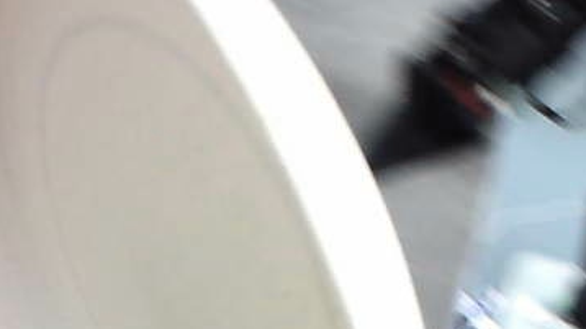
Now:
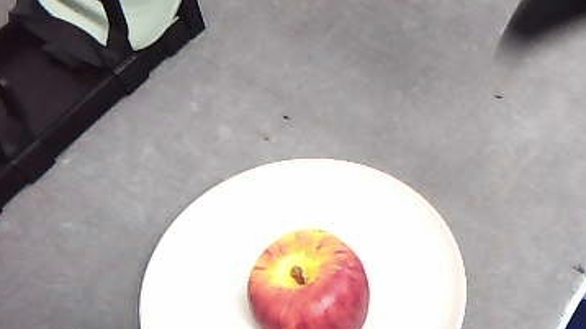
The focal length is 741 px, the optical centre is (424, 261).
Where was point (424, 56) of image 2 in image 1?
hidden
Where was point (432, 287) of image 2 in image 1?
out of view
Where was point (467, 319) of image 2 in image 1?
out of view
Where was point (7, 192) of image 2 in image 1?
out of view
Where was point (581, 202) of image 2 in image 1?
out of view
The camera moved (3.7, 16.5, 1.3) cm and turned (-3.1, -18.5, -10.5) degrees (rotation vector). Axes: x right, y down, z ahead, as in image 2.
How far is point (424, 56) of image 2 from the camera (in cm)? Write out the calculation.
Match in image 1: hidden, so can't triangulate
Depth by eye ≈ 59.2 cm
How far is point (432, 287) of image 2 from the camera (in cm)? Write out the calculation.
Match in image 1: out of view, so can't triangulate
Depth by eye ≈ 48.3 cm
